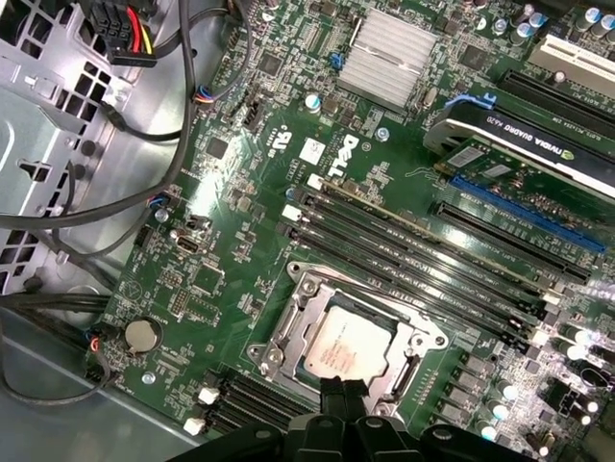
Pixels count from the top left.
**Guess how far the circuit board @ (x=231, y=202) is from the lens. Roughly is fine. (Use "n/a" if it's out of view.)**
Roughly 0.23 meters.

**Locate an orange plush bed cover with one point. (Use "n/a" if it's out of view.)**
n/a

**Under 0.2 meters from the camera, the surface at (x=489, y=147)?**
Yes.

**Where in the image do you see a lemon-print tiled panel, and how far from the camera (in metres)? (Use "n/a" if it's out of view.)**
n/a

